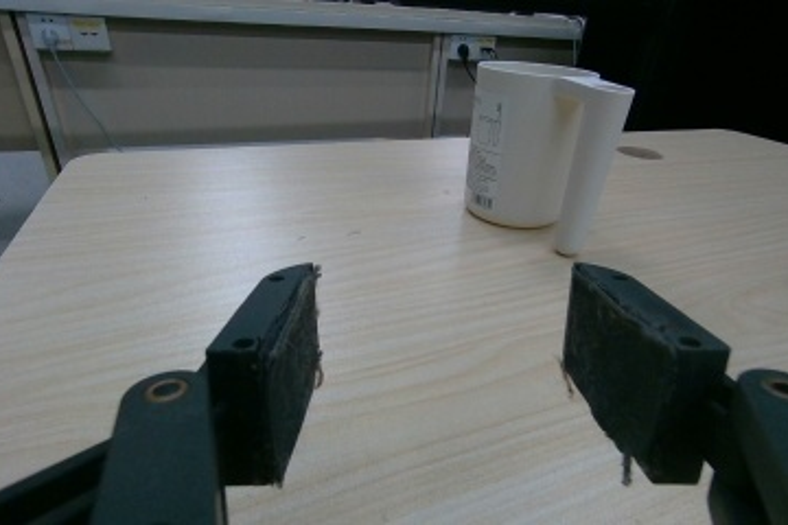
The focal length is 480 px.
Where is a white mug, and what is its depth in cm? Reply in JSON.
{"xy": [548, 110], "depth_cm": 27.3}
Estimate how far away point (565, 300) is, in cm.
24.9
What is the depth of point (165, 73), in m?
1.341
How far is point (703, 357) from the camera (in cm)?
6.9
